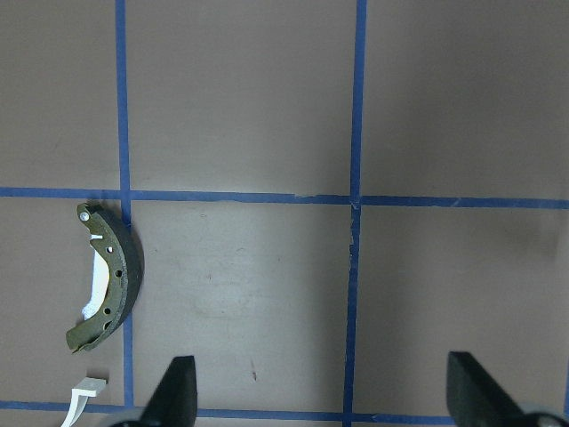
Prompt: Measure how far pixel (518, 333) and the brake shoe @ (116, 285) are from each other. (in centimetres)
Response: It's about 42.4 cm.

Prompt: Measure how far pixel (204, 126) and pixel (540, 178) are from each other. (in centimetres)
Response: It's about 34.7 cm.

Prompt: Measure how far pixel (172, 350) and pixel (281, 124) are from each other. (in centimetres)
Response: It's about 26.8 cm.

Prompt: Measure how far pixel (148, 245) and pixel (295, 158) are from each other. (in centimetres)
Response: It's about 17.9 cm.

Prompt: What's the distance from my viewpoint to the brake shoe @ (116, 285) in centimetres?
Response: Approximately 41.7 cm.

